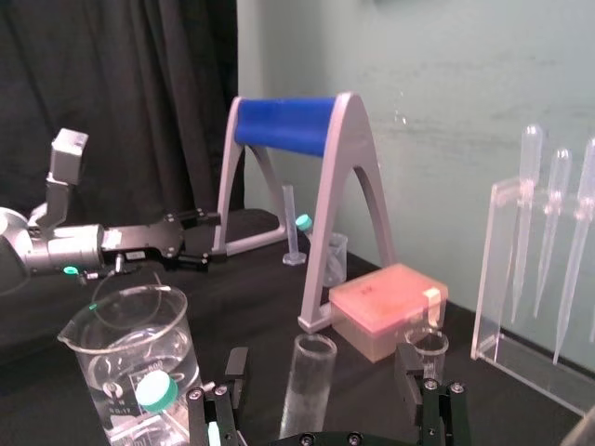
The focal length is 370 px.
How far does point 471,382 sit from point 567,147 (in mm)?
418

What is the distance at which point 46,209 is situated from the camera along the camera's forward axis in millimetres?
389

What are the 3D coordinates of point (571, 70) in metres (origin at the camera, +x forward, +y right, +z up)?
(0.530, 0.395, 0.232)

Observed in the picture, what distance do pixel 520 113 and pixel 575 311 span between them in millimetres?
337

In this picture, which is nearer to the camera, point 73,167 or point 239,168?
point 73,167

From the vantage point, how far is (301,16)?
1.015 meters

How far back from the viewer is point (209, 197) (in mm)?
1014

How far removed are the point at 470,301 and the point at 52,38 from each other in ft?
4.238

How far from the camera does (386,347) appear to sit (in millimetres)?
396

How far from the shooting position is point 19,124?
3.472ft

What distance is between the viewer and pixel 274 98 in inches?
48.80

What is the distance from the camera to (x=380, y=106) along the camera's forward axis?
0.856 meters

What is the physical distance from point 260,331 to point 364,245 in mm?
607

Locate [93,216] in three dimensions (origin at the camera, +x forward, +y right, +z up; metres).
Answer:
(1.204, -0.688, 0.043)

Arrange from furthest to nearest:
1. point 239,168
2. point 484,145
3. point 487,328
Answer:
point 239,168 > point 484,145 > point 487,328

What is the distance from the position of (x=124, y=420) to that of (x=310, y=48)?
99.9cm

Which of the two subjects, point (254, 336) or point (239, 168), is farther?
point (239, 168)

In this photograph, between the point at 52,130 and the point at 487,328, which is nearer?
the point at 487,328

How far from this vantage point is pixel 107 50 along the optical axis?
3.478ft

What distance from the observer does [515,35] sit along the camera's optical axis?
58.0 centimetres

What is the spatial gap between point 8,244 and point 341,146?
384 millimetres

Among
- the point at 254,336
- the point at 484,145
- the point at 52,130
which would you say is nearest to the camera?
the point at 254,336

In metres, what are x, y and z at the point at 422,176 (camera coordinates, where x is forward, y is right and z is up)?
(0.804, 0.267, 0.116)
